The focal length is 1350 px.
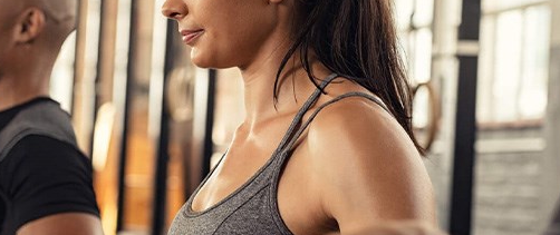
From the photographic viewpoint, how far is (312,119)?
1564mm

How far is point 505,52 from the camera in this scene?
7.81 meters

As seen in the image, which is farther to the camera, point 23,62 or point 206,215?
point 23,62

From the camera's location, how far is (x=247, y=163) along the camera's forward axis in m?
1.66

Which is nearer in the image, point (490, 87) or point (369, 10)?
point (369, 10)

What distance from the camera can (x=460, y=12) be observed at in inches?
154

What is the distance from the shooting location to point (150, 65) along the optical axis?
13119 millimetres

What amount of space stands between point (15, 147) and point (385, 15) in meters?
0.87

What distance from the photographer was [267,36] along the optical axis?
5.66 feet

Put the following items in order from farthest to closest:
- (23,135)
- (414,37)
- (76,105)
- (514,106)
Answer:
(76,105) > (514,106) > (414,37) > (23,135)

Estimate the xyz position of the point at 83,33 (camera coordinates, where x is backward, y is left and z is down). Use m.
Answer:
(-11.43, 1.68, -0.71)

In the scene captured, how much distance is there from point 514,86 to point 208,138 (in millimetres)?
2117

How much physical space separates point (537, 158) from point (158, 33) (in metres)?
2.22

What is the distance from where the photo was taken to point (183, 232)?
65.6 inches

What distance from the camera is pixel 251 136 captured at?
67.4 inches

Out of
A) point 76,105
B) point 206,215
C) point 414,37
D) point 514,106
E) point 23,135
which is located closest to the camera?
point 206,215

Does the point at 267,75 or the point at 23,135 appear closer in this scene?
the point at 267,75

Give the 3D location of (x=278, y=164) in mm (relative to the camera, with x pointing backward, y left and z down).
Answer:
(-1566, 2, 54)

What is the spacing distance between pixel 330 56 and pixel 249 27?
0.11 metres

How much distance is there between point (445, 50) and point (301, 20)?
237 cm

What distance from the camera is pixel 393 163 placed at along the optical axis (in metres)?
1.46

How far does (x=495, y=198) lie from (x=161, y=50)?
2185mm

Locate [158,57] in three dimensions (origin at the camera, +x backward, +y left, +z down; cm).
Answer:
(-760, 68, -34)
